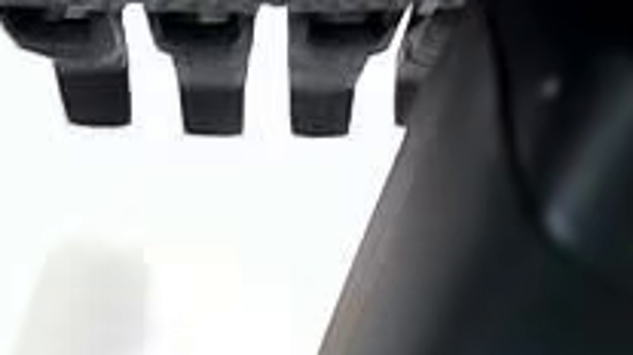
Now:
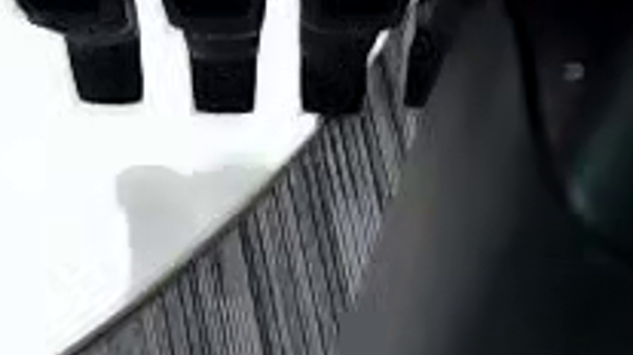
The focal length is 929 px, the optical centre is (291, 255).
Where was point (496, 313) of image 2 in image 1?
on the gripper
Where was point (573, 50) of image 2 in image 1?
on the gripper
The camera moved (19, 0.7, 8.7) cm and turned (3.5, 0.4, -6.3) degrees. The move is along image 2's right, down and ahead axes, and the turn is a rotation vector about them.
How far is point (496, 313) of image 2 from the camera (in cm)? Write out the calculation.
Match in image 1: it moves with the camera, so can't triangulate
Depth ≈ 5.4 cm
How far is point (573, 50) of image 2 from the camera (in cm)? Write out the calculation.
Match in image 1: it moves with the camera, so can't triangulate
Depth ≈ 4.9 cm
